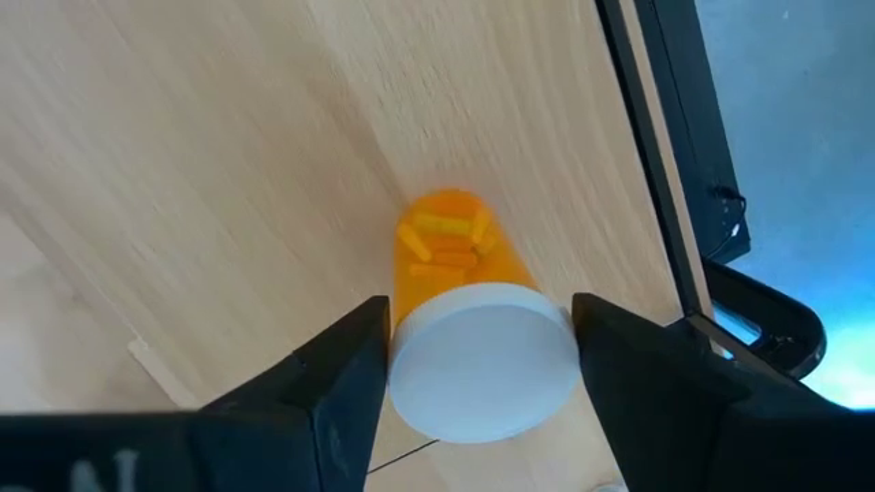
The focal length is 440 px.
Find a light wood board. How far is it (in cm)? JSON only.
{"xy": [229, 130], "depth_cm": 14.0}
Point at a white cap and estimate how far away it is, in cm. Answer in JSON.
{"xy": [484, 371], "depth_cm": 9.6}
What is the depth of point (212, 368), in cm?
16.3
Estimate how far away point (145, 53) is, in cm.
13.0
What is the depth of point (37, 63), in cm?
12.6
